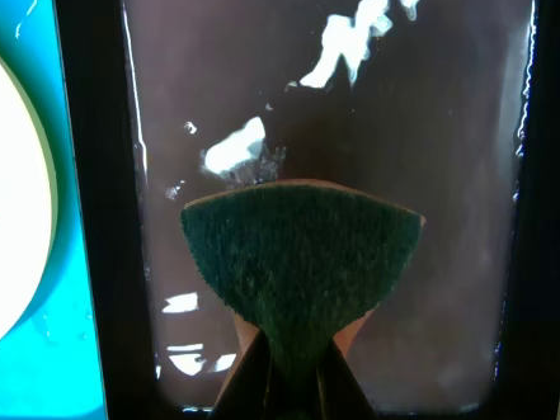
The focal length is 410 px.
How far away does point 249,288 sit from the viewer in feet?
0.28

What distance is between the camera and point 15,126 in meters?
0.18

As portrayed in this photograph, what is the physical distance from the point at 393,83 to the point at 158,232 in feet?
0.41

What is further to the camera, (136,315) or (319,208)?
(136,315)

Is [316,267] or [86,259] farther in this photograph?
[86,259]

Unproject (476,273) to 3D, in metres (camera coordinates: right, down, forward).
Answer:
(0.093, 0.030, 0.192)

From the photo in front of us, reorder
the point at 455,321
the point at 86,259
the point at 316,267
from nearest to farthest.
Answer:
the point at 316,267
the point at 86,259
the point at 455,321

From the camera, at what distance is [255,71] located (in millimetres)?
175

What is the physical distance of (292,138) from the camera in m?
0.18

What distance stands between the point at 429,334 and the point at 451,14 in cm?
14.6

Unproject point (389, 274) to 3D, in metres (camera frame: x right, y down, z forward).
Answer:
(0.023, 0.014, 0.087)

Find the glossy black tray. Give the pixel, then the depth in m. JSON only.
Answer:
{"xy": [86, 166], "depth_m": 0.153}

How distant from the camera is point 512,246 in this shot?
0.611 feet

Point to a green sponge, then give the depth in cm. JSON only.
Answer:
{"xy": [302, 248], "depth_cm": 8.6}

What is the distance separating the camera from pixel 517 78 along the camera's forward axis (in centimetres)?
17.0

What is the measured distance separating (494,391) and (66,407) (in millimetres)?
220

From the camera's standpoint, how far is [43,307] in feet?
0.67

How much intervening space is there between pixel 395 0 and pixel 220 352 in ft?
0.59

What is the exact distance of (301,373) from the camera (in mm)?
79
